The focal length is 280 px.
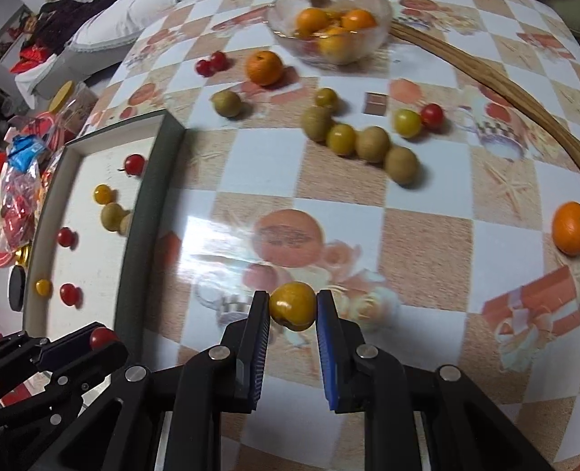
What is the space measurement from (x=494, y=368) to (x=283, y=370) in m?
0.145

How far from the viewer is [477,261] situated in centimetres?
15.4

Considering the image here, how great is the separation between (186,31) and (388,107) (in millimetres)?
359

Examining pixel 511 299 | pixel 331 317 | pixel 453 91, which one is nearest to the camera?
pixel 331 317

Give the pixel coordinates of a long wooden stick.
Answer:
(530, 107)

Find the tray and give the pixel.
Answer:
(149, 202)

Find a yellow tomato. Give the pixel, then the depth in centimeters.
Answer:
(292, 306), 11.2 centimeters

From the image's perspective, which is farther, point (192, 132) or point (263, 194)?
point (192, 132)

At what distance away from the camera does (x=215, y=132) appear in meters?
0.241

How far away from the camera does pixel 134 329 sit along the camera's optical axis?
0.193 m

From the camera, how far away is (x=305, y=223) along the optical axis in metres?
0.193

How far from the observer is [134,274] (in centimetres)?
19.6

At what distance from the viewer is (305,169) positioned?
20.5 centimetres

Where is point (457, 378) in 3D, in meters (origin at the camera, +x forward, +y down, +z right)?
(0.063, 0.043, 0.049)

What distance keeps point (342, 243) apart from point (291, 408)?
0.118 m

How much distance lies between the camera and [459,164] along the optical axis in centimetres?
17.4

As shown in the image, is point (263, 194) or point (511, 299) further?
point (263, 194)

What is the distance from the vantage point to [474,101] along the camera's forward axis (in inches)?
7.19

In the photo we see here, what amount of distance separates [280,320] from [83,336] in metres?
0.133

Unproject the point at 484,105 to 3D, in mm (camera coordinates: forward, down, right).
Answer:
(179, -113, 171)
